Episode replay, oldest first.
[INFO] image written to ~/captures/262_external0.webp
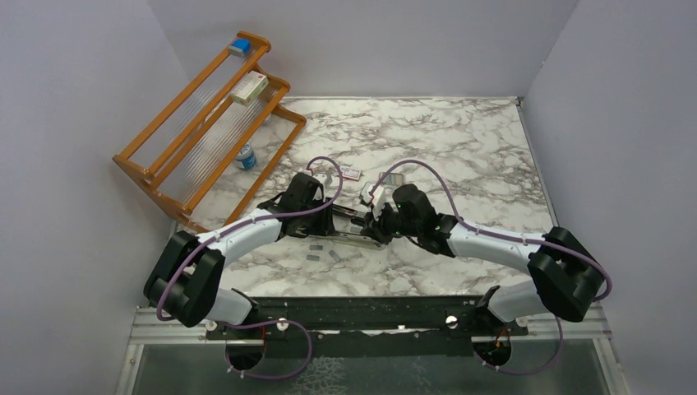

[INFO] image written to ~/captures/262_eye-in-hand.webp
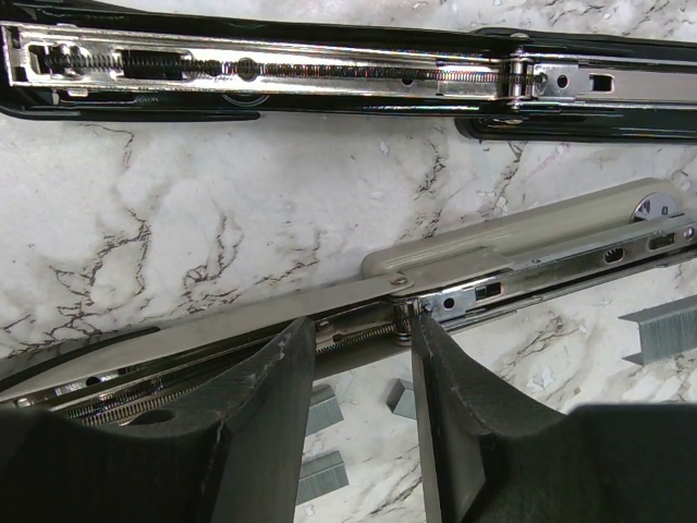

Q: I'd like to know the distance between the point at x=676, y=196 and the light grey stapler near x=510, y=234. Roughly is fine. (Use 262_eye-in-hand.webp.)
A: 9cm
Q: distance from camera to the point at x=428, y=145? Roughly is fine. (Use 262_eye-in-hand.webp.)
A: 17cm
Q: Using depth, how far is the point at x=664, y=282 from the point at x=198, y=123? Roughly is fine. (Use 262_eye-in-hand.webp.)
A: 22cm
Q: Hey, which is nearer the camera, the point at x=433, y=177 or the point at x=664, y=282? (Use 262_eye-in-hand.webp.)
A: the point at x=433, y=177
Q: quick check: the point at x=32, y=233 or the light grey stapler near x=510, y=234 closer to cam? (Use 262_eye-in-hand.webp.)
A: the point at x=32, y=233
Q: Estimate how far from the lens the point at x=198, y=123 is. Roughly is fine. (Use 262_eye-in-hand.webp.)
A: 15cm
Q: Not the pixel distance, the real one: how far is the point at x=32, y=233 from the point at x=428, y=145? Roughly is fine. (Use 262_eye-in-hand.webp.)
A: 13cm
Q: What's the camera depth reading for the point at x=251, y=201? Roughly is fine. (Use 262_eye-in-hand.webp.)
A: 16cm
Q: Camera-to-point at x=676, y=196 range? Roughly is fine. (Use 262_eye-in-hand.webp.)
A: 20cm
